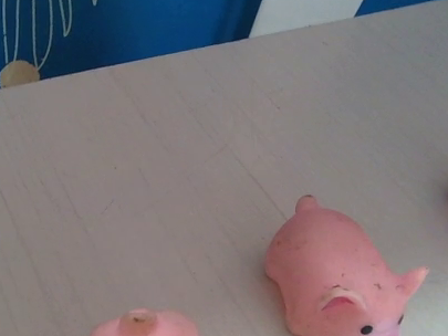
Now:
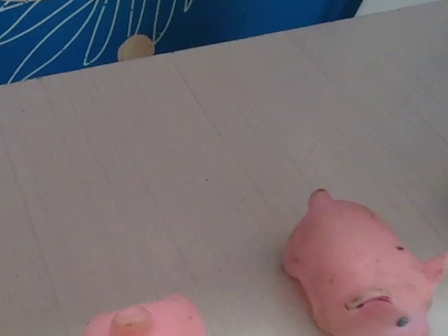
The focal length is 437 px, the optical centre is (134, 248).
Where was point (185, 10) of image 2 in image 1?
[65, 35]
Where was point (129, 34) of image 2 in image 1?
[8, 60]
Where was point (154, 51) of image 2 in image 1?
[39, 76]
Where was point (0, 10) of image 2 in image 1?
out of view
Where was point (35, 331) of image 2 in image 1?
out of view
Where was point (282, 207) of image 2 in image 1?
[55, 281]
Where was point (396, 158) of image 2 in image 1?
[204, 213]
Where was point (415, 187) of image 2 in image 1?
[219, 247]
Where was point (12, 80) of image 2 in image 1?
out of view
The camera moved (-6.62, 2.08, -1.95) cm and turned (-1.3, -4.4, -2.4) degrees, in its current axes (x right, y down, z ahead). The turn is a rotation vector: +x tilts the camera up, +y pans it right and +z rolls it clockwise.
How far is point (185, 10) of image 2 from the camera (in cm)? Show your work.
Match in image 1: (65, 35)
Lens distortion: small
With the camera's turn undone = (65, 35) rotated by (1.3, 4.4, 2.4) degrees = (108, 22)
Disparity in x = 108 - 185 = -77 px
Pixels from centre = 108 - 134 = -26 px
Depth = (focal length × move right - pixels from centre × move ahead) / disparity = (437 × (-6.62) - (-26) × (-1.95)) / (-77) = (-2892.94 - 50.7) / (-77) = -2943.64 / (-77) = 38.2 cm
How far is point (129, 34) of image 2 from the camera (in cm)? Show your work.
Match in image 1: (8, 60)
Lens distortion: small
With the camera's turn undone = (8, 60) rotated by (1.3, 4.4, 2.4) degrees = (51, 47)
Disparity in x = 51 - 129 = -78 px
Pixels from centre = 51 - 134 = -83 px
Depth = (focal length × move right - pixels from centre × move ahead) / disparity = (437 × (-6.62) - (-83) × (-1.95)) / (-78) = (-2892.94 - 161.85) / (-78) = -3054.79 / (-78) = 39.2 cm
